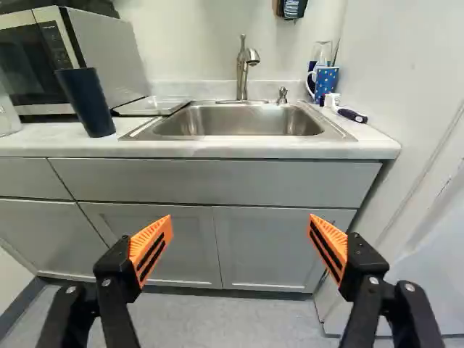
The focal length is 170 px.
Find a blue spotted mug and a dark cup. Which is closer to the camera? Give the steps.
Blue spotted mug: pixel (328, 80), depth ≈ 67.7 cm
Dark cup: pixel (85, 101), depth ≈ 40.2 cm
Comparison: 40.2 < 67.7
Answer: dark cup
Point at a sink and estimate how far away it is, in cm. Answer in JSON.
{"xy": [235, 121], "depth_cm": 78.6}
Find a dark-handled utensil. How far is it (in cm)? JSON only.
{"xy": [353, 114], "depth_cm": 53.3}
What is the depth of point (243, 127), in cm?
79.5
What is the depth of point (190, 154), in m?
0.421
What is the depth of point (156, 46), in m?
0.778
